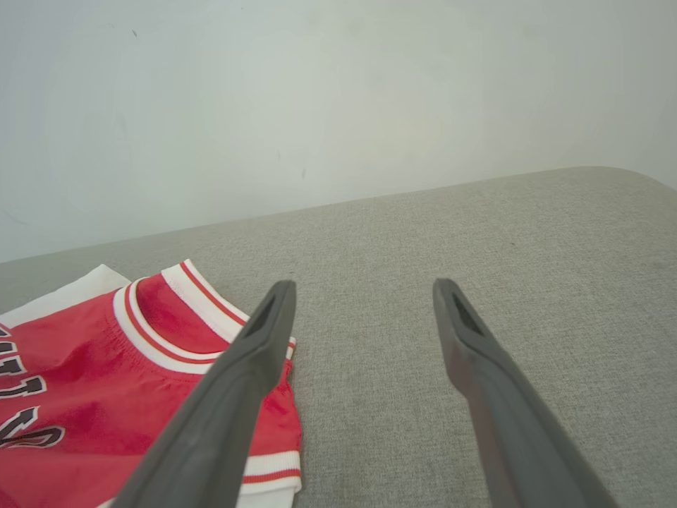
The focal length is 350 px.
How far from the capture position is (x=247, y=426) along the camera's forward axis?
0.07 m

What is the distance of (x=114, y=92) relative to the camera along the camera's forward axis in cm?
52.9

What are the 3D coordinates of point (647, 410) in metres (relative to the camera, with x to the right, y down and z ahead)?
(0.148, 0.076, 0.147)

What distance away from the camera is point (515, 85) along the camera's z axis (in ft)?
1.53

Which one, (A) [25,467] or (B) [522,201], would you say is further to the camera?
(B) [522,201]

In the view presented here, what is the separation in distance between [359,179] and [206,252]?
283 mm

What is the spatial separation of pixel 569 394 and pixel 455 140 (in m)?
0.43

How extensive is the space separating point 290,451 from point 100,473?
0.08m

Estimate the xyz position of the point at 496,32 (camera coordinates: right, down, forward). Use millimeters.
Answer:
(212, -299, 436)

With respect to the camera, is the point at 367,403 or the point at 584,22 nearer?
the point at 367,403

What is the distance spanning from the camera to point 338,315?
9.50 inches

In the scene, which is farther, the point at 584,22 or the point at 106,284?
the point at 584,22

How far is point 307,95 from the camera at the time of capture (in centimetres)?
50.5

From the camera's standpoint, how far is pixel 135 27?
48.3 centimetres

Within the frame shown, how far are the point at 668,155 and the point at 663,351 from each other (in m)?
0.52

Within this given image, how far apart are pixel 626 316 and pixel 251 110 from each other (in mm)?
515

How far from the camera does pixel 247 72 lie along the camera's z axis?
49.8cm

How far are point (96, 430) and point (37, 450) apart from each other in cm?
2.5

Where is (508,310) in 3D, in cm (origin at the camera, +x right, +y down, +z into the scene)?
(10.9, 3.7, 21.2)

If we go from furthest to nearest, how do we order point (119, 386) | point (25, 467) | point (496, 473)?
point (119, 386) > point (25, 467) > point (496, 473)

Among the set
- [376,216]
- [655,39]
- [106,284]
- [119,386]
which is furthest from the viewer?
[655,39]

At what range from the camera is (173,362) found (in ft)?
0.73

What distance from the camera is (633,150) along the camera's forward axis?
0.49 metres
